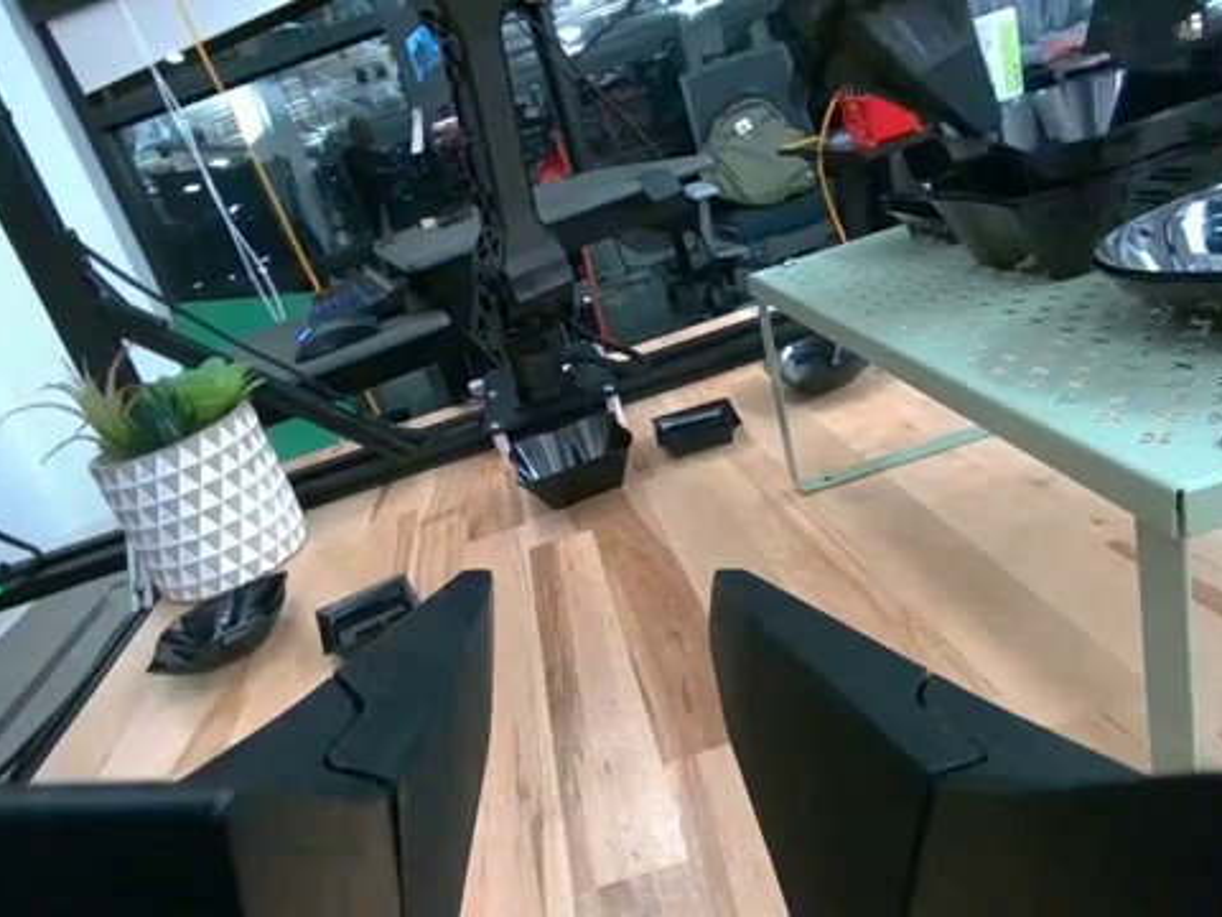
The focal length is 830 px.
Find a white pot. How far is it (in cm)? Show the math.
Pixel: (199, 497)
Endpoints: (130, 541), (281, 468)
Apparent size = sqrt((281 - 130)**2 + (541 - 468)**2) = 168 px
Actual size ~ 12.6 cm
Distance from the camera = focal length * actual size / apparent size = 830 * 12.6 / 168 = 62.2 cm
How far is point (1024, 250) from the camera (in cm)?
31.8
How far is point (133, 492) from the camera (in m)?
0.615
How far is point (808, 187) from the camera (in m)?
3.271
